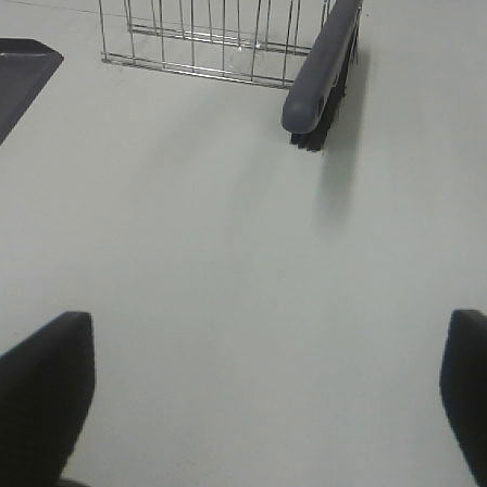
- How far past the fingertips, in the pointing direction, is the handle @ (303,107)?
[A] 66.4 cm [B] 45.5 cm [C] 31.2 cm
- [C] 31.2 cm
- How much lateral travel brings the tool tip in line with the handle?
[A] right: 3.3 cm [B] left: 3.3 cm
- [A] right: 3.3 cm
